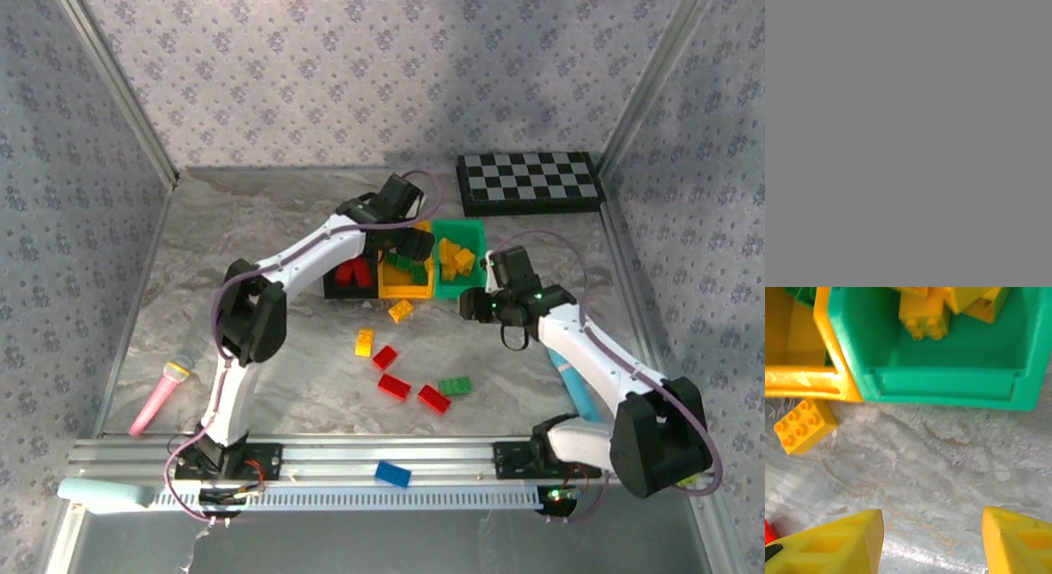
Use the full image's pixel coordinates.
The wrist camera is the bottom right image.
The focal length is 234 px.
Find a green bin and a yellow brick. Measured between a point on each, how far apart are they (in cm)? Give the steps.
Green bin: pixel (941, 386), depth ~ 15.2 cm
Yellow brick: pixel (805, 426), depth ~ 20.3 cm
Offset across the image ~ 12.0 cm
Depth offset = 20.3 - 15.2 = 5.1 cm
Total distance = sqrt(offset across the image**2 + depth offset**2) = sqrt(12.0**2 + 5.1**2) = 13.0 cm
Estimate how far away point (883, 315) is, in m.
0.17
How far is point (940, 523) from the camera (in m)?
0.19
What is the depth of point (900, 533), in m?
0.20
